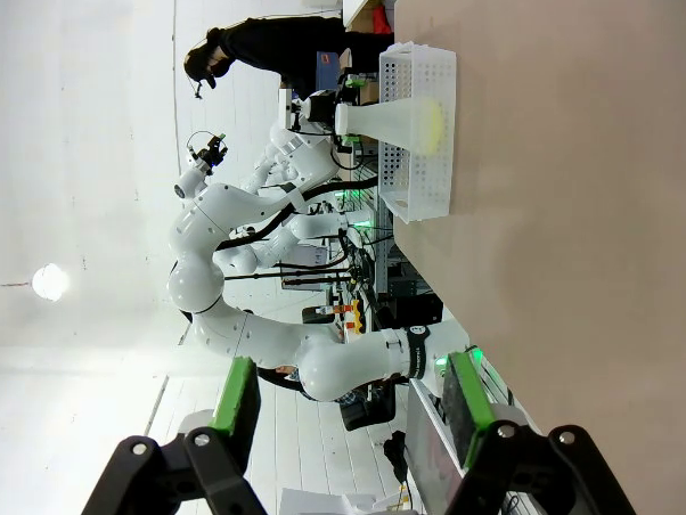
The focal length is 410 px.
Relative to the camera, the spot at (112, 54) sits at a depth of 3.5 m.
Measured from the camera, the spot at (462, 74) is 0.6 m away.
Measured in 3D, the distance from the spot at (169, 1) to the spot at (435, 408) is 4.4 m.
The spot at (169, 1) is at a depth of 3.4 m.
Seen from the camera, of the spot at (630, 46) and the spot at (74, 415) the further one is the spot at (74, 415).
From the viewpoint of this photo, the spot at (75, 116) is 3.6 m away.
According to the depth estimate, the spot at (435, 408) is 1.0 m from the camera.
